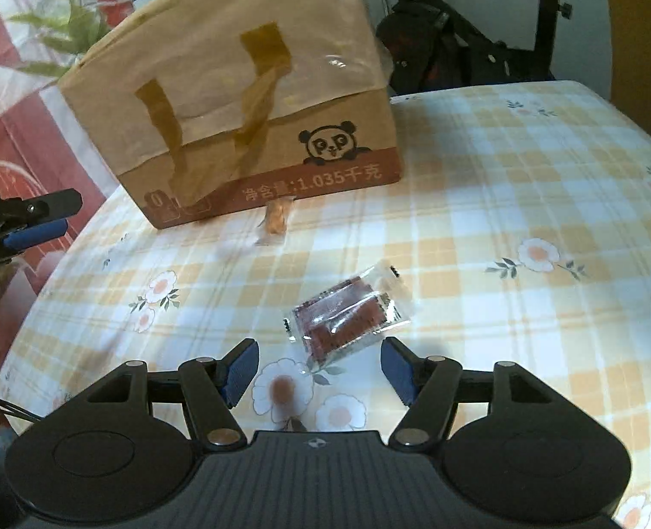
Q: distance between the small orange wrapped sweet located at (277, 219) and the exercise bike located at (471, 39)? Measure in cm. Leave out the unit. 106.7
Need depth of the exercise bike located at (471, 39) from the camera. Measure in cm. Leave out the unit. 81.4
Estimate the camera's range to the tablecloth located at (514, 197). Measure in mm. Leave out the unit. 210
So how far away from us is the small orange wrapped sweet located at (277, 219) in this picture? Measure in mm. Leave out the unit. 274
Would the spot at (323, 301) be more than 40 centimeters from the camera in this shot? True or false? False.
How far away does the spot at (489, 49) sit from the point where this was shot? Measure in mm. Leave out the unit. 729
